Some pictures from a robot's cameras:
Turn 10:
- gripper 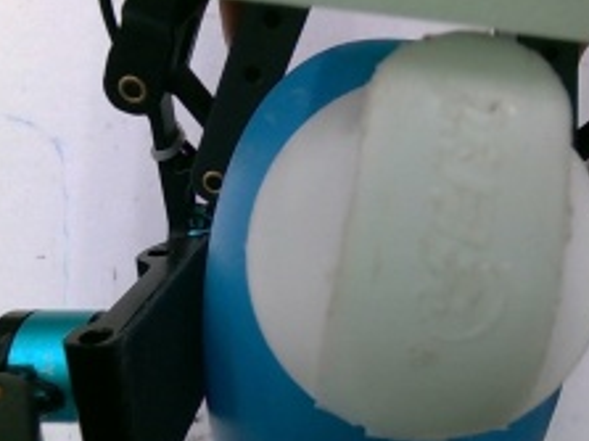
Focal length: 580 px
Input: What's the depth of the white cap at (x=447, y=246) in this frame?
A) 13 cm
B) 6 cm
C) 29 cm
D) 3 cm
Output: B
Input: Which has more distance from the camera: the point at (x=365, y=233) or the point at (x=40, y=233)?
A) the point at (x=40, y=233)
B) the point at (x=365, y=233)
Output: A
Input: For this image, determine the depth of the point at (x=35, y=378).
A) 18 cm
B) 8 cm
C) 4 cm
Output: B
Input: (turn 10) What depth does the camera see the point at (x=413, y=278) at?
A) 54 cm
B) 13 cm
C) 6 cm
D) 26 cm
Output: C
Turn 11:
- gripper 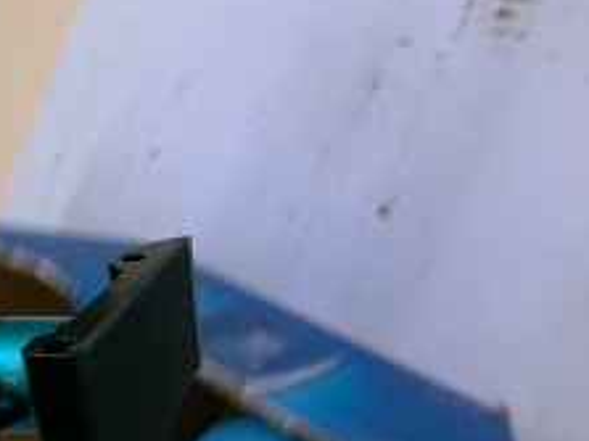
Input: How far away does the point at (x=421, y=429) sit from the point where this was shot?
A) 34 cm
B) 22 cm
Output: B
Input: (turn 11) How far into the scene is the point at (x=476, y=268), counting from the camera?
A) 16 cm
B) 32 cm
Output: B
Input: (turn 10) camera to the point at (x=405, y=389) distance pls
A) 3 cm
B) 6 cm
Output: B
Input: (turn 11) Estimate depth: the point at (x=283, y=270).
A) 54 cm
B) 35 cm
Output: B
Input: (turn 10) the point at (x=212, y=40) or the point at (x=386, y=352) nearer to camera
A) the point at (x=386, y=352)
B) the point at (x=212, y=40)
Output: A
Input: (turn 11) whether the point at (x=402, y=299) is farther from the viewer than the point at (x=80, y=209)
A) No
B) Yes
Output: A
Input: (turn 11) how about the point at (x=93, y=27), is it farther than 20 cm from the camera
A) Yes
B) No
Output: A
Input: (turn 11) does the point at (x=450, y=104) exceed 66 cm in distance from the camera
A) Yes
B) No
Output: B
